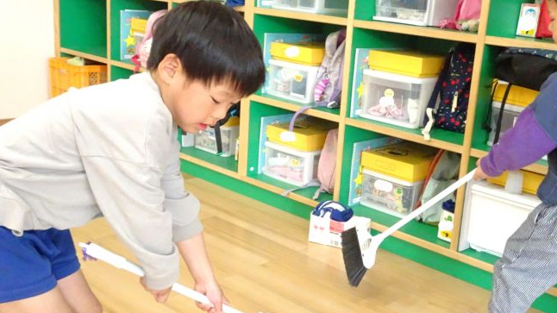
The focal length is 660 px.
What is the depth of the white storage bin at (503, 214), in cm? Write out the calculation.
Edge pixels: (465, 191), (538, 203)
Actual size ≈ 23.3 cm
Size in the image = √((538 − 465)² + (203 − 191)²) = 74 px
Distance from the camera = focal length × actual size ÷ size in the image = 660 × 23.3 ÷ 74 = 207.8 cm
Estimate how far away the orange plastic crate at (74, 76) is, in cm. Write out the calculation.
Edge pixels: (48, 76), (107, 76)
Actual size ≈ 32.2 cm
Size in the image = 107 − 48 = 59 px
Distance from the camera = focal length × actual size ÷ size in the image = 660 × 32.2 ÷ 59 = 360.2 cm
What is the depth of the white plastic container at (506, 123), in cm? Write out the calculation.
Edge pixels: (495, 101), (489, 146)
Actual size ≈ 14.3 cm
Size in the image = √((495 − 489)² + (146 − 101)²) = 45 px
Distance from the camera = focal length × actual size ÷ size in the image = 660 × 14.3 ÷ 45 = 209.7 cm
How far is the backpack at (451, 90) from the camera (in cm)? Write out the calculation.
Edge pixels: (460, 43), (445, 130)
Actual size ≈ 30.5 cm
Size in the image = √((460 − 445)² + (130 − 43)²) = 88 px
Distance from the camera = focal length × actual size ÷ size in the image = 660 × 30.5 ÷ 88 = 228.8 cm
